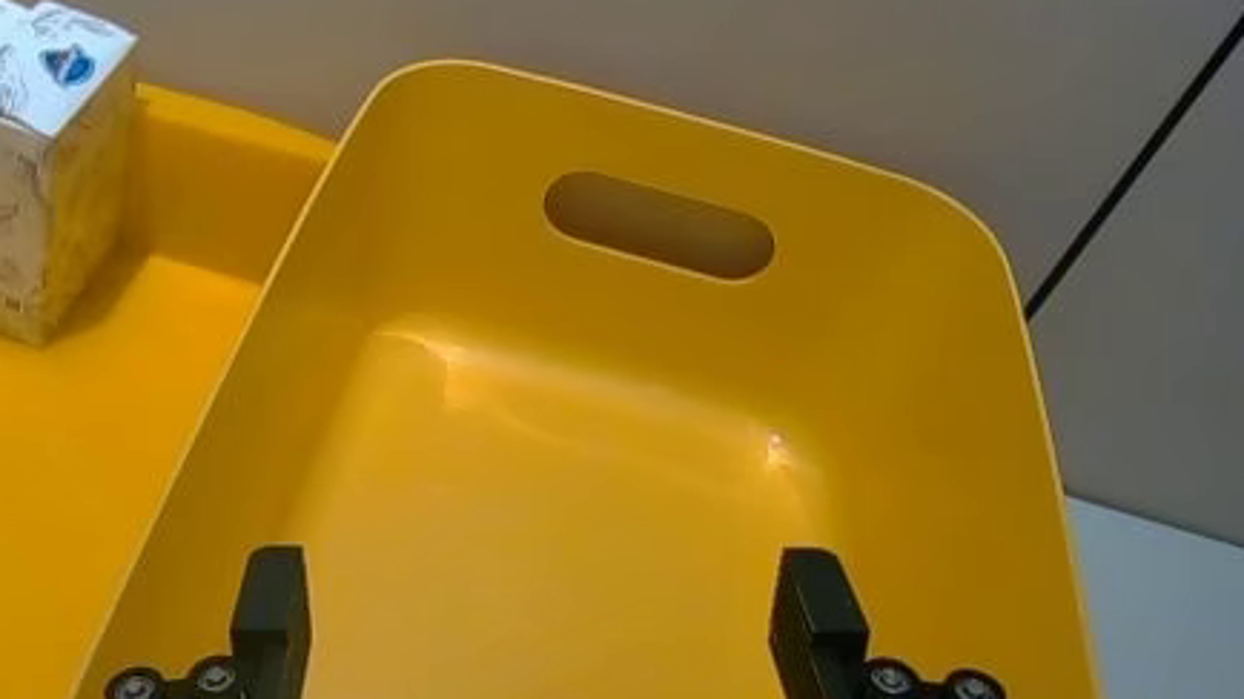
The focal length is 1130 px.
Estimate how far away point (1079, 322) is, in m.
0.388
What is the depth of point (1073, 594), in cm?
26.2
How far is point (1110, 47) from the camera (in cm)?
32.0
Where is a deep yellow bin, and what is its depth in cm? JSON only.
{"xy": [543, 451], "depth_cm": 41.0}
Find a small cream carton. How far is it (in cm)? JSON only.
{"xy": [41, 116], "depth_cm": 32.9}
